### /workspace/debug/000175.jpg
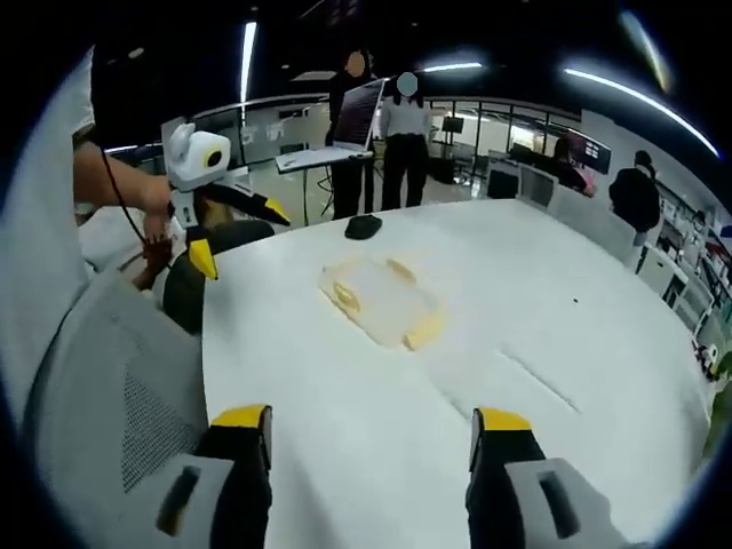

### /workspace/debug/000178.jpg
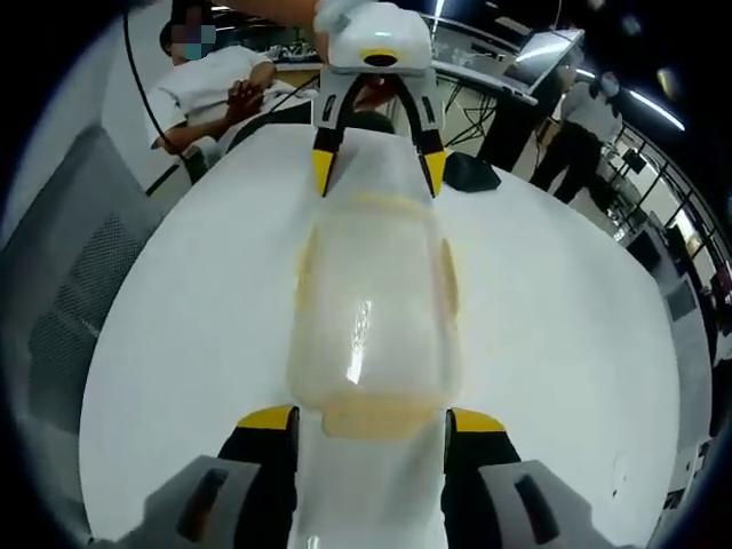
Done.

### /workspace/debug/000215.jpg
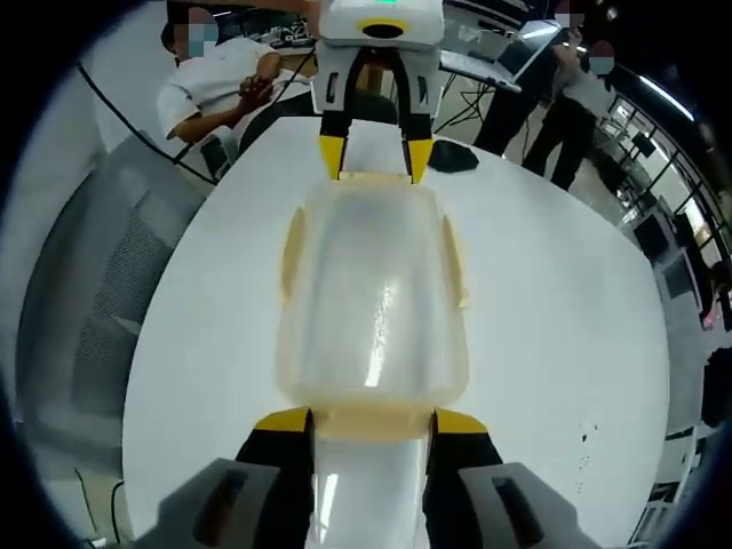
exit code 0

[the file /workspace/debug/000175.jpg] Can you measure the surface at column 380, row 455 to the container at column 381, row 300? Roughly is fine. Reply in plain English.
Somewhere around 21cm.

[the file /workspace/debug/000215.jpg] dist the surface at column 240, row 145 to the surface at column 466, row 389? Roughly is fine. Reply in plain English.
About 85cm apart.

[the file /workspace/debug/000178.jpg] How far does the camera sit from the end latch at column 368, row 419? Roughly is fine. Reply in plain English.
Roughly 13cm.

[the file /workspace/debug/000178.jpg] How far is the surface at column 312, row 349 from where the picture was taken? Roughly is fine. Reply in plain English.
The surface at column 312, row 349 sits about 15cm away.

